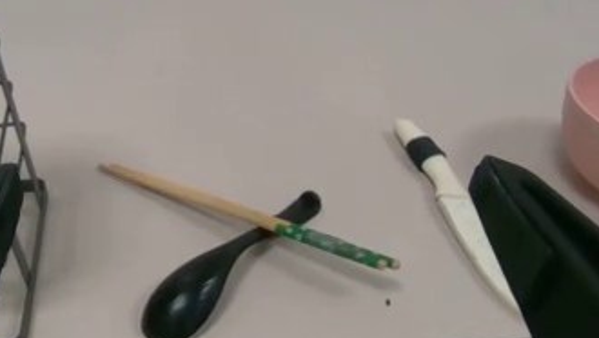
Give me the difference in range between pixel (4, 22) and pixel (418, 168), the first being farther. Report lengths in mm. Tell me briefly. The range offset of pixel (4, 22) beyond pixel (418, 168) is 175 mm.
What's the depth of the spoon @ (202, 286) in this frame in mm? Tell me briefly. Measured from the camera, the spoon @ (202, 286) is 343 mm away.
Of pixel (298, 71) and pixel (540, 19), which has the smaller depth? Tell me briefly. From the camera's viewpoint, the closer of pixel (298, 71) and pixel (540, 19) is pixel (298, 71).
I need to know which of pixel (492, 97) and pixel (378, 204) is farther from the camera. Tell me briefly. Between pixel (492, 97) and pixel (378, 204), the one lying at greater depth is pixel (492, 97).
